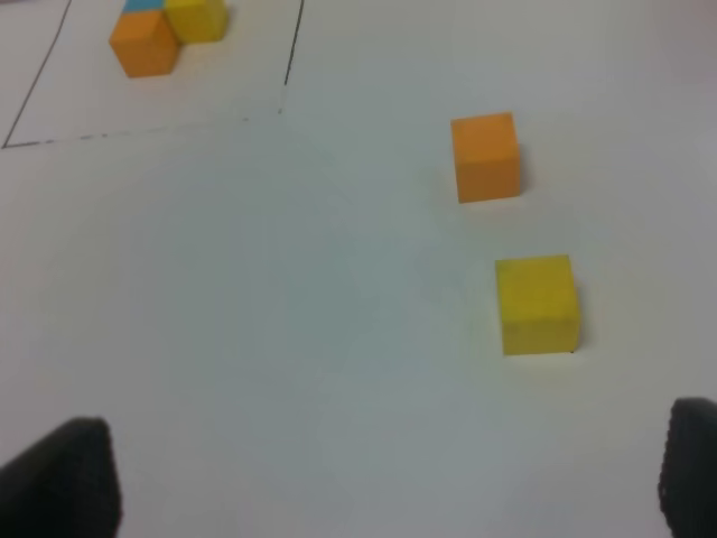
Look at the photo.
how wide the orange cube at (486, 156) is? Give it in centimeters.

4.0

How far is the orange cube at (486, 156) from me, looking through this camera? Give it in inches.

16.9

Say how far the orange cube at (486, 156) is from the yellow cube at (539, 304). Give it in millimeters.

115

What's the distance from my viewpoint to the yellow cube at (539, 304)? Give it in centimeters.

36.0

